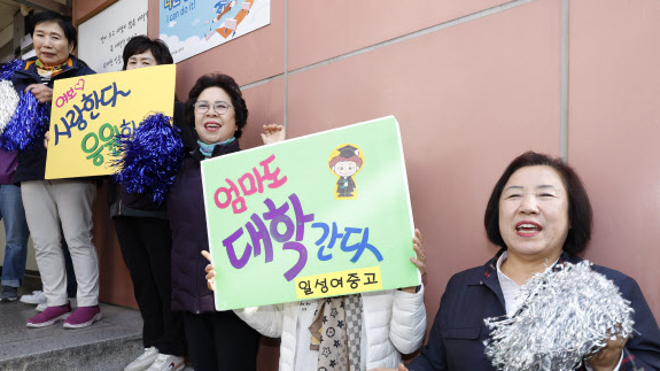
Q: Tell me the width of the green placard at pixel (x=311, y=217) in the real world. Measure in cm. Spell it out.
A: Fifty-eight centimetres.
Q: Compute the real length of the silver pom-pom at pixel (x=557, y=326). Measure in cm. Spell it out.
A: Twenty-eight centimetres.
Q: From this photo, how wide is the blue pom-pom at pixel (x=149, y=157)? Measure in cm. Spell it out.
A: Twenty-nine centimetres.
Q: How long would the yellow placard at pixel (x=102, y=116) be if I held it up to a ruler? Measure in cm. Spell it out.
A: Sixty-five centimetres.
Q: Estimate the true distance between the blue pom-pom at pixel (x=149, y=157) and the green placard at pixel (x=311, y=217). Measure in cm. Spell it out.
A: Seventy centimetres.
